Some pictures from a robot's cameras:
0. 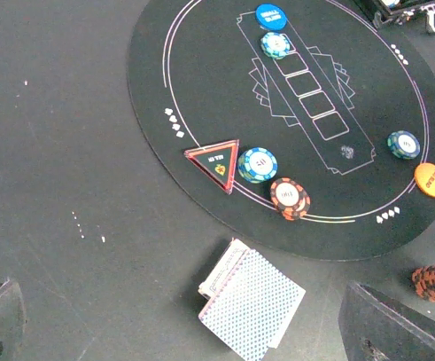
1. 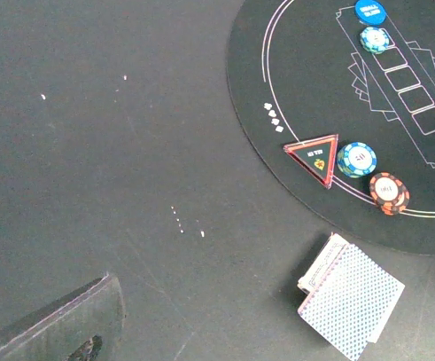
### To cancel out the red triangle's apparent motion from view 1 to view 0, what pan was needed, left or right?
Left

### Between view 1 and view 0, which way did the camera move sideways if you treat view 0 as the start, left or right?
Left

